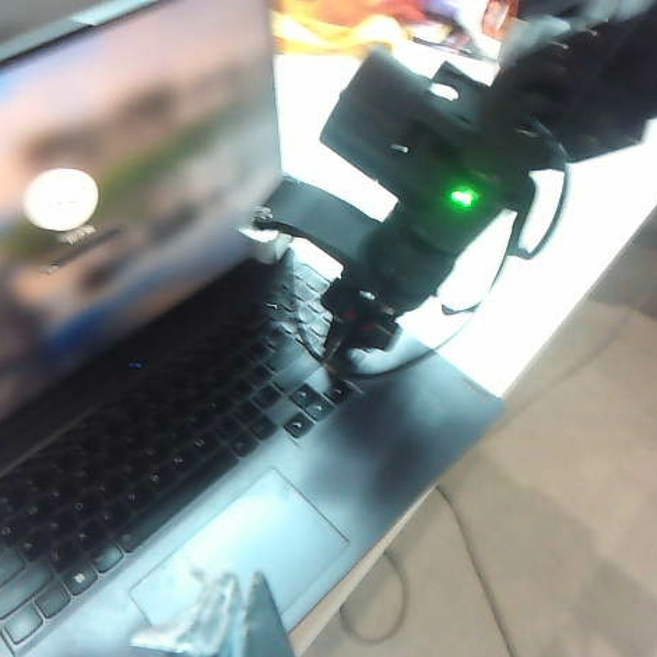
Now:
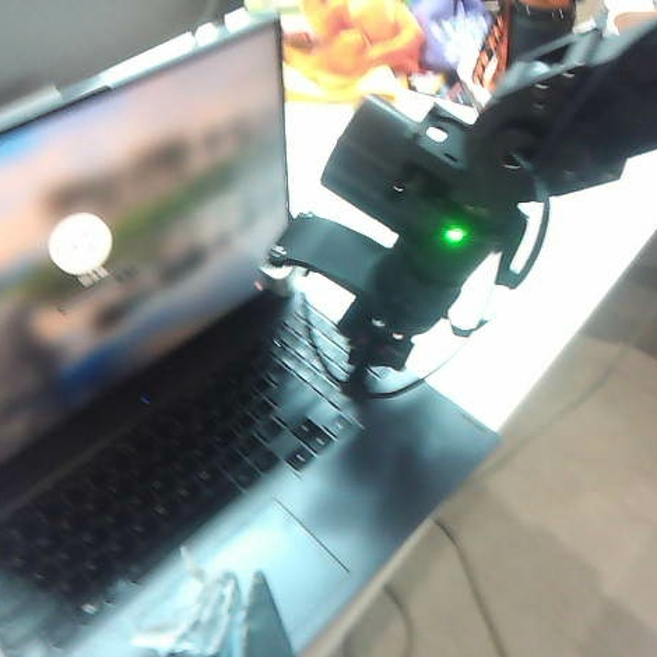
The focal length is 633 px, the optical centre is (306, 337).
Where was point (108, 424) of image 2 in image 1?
[98, 389]
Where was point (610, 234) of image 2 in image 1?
[620, 192]
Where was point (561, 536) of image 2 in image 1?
[558, 498]
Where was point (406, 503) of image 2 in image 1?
[406, 471]
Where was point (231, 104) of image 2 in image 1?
[223, 47]
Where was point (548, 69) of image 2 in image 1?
moved
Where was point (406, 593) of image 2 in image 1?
[402, 554]
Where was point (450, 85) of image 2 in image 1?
[455, 35]
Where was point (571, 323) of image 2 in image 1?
[578, 285]
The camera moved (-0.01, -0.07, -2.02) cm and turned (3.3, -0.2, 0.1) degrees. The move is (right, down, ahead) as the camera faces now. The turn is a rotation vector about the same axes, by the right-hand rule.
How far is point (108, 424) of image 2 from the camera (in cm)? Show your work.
Same point in image 1: (98, 389)
Lens distortion: small
Without the rotation = (98, 389) rotated by (-3.3, 0.2, -0.1) degrees = (99, 426)
Parallax in x = 99 − 108 = -9 px, too small to triangulate
Depth ≈ 50.5 cm
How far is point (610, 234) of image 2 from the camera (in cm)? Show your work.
Same point in image 1: (620, 192)
Lens distortion: small
Without the rotation = (620, 192) rotated by (-3.3, 0.2, -0.1) degrees = (619, 229)
Parallax in x = 619 − 610 = 9 px, too small to triangulate
Depth ≈ 68.1 cm
